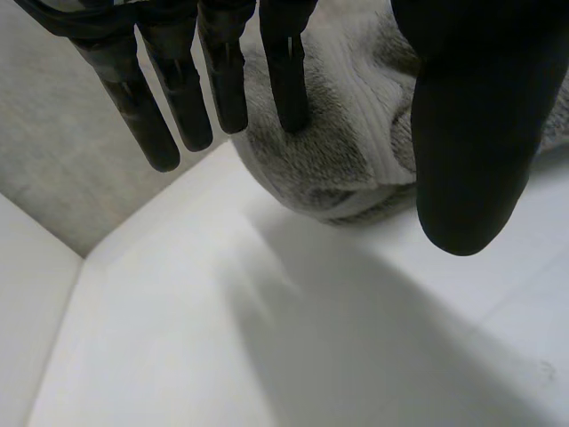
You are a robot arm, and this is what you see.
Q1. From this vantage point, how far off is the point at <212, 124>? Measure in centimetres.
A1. 60.4

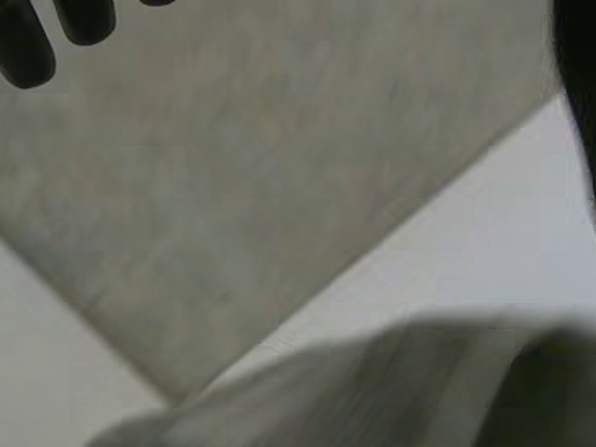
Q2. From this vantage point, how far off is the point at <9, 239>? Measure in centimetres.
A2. 58.6

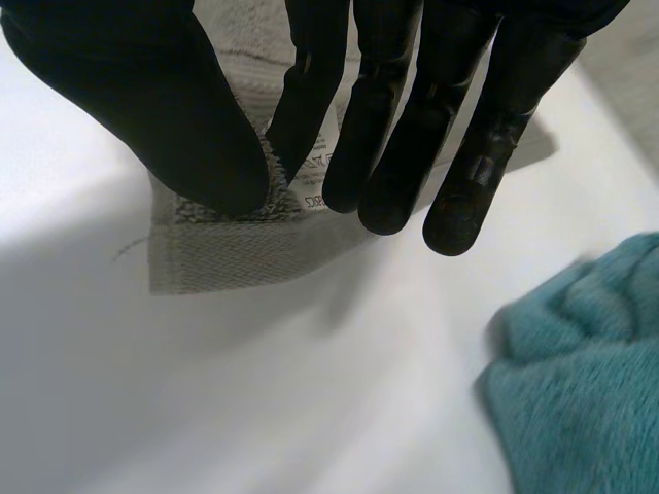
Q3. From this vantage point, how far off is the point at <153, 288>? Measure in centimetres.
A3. 15.5

